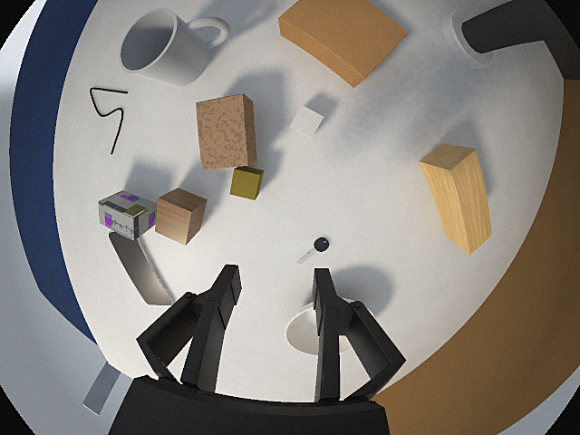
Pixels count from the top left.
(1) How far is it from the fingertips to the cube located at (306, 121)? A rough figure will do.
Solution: 14 centimeters.
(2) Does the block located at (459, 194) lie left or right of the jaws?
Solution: Right.
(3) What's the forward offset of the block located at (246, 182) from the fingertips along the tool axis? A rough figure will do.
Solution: 8 centimeters.
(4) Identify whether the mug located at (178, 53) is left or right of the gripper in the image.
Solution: Left.
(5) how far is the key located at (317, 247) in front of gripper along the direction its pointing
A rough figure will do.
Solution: 11 centimeters.
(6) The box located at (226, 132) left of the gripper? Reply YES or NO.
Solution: YES.
